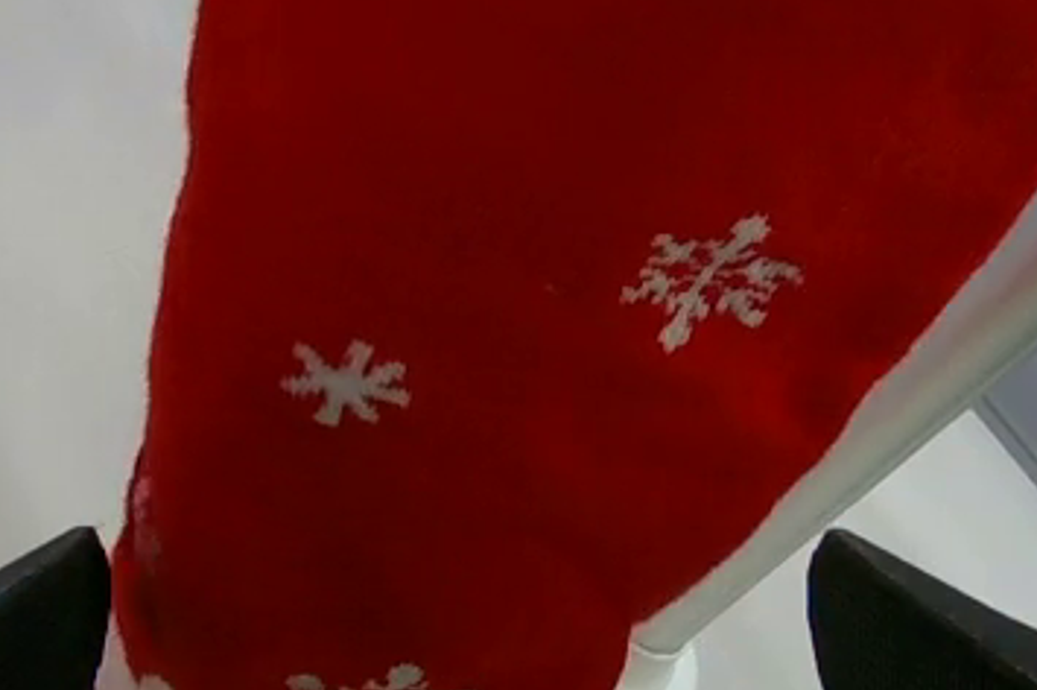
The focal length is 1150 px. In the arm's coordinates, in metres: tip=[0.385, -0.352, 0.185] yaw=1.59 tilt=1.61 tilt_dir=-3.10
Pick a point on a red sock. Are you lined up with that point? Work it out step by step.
Red sock: pixel (644, 54)
Where the gripper would land if it went straight down: (456, 567)
Gap right in the image: about -0.019 m, after correcting for the viewing angle (in raw pixels, the point is right of the landing spot)
Gap up in the image: about -0.007 m, after correcting for the viewing angle (in raw pixels, the point is above the landing spot)
Image right, in the arm's axes = (cos(yaw), sin(yaw)) = (cos(1.59), sin(1.59)) = (-0.019, 1.000)
Image up, in the arm's axes = (-sin(yaw), cos(yaw)) = (-1.000, -0.019)
Move = gap right * image right + gap up * image up = -0.019 * (-0.019, 1.000) + (-0.007) * (-1.000, -0.019) = (0.007, -0.019) m
New position = tip + move = (0.385, -0.352) + (0.007, -0.019) = (0.392, -0.371) m
Length of the move = sqrt(0.007^2 + (-0.019)^2) = 0.02025 m
Lined up (within 0.02 m)? 0.02025 >= 0.02, so no
